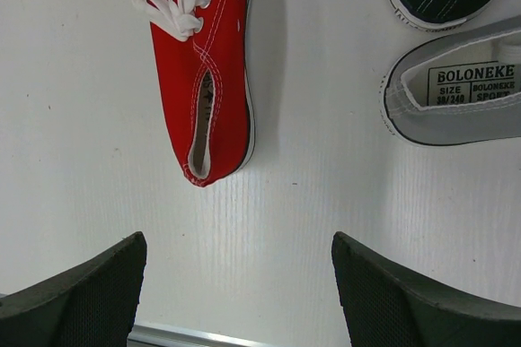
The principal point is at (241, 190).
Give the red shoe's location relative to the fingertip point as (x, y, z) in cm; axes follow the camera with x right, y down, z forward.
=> (-2.4, -12.2, 6.7)
